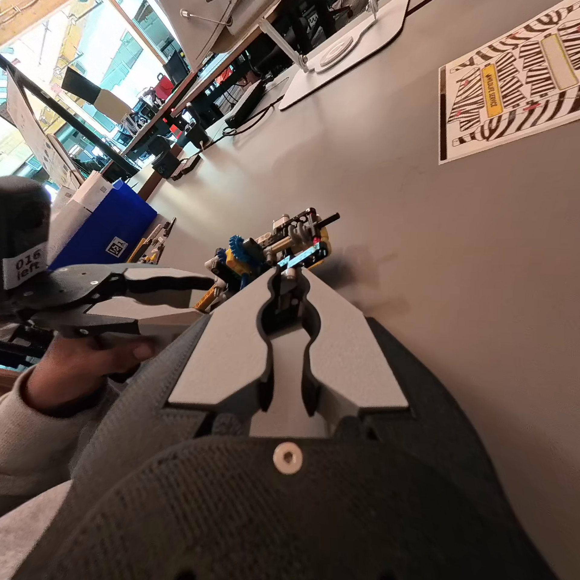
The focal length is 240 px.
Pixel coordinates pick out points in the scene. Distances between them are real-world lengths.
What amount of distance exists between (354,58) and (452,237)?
39.7 cm

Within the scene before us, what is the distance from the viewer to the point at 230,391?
0.218ft

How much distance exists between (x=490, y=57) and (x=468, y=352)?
266 millimetres

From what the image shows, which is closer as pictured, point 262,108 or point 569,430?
point 569,430

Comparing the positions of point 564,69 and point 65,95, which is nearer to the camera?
point 564,69

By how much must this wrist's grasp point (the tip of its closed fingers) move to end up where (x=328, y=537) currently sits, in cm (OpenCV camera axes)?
(0.6, 5.5, -11.3)

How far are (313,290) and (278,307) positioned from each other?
81 mm

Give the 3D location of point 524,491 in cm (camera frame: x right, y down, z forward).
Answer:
(8.5, 7.3, 8.9)

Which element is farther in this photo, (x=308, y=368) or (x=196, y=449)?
(x=308, y=368)

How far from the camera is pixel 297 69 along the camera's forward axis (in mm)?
545

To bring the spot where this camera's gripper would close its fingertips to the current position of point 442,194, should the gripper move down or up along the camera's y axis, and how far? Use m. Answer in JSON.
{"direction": "up", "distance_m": 0.053}

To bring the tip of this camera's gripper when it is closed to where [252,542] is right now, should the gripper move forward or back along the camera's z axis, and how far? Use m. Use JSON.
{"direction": "back", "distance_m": 0.113}

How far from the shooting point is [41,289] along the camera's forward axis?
0.20 m

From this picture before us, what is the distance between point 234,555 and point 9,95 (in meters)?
1.74

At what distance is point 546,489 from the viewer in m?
0.09

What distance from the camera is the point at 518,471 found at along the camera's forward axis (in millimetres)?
92

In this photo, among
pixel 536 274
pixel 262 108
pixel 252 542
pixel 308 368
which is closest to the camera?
pixel 252 542

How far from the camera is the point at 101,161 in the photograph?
4.39 meters

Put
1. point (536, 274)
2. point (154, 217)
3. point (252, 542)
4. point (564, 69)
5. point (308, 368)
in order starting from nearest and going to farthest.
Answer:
1. point (252, 542)
2. point (308, 368)
3. point (536, 274)
4. point (564, 69)
5. point (154, 217)

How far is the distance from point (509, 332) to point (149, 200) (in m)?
0.92

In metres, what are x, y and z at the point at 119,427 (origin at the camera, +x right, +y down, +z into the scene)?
(-0.041, 0.033, 0.059)

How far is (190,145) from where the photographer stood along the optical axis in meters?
0.85

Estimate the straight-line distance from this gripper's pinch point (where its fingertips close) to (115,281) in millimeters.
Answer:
184

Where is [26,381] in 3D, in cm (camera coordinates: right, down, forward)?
(-25.4, 8.9, 23.5)

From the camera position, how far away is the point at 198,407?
6.3cm

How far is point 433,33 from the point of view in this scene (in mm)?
287

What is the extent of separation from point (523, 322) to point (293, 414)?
13.0 cm
